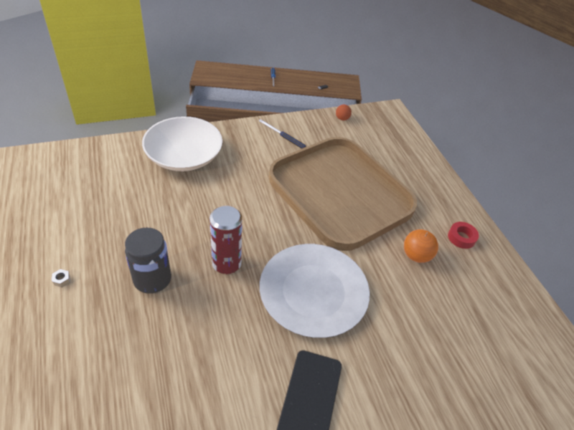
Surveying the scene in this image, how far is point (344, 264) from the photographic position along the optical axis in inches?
35.83

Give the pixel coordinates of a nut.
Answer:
[63,281]

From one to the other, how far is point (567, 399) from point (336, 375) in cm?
37.4

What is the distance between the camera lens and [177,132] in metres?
1.12

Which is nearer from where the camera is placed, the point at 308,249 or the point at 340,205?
the point at 308,249

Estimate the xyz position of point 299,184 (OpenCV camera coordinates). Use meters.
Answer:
(0.027, -0.066, 1.055)

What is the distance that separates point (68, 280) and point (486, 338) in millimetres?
729

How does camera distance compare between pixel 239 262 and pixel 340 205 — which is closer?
pixel 239 262

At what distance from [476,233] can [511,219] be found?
1.53 meters

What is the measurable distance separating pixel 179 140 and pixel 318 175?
328 millimetres

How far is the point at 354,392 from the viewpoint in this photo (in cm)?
76.0

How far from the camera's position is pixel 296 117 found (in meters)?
1.22

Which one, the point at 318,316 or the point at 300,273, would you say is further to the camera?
the point at 300,273

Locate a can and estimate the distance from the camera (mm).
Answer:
[226,239], 808 mm

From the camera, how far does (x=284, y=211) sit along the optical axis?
100.3 cm

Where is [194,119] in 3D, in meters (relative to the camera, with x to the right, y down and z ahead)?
(-0.212, -0.219, 1.115)

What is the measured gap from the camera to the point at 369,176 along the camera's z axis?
1.09 meters

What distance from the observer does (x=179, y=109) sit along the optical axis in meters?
2.71

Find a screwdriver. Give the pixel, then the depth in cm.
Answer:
(286,136), 114.7 cm

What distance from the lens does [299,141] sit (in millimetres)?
1136
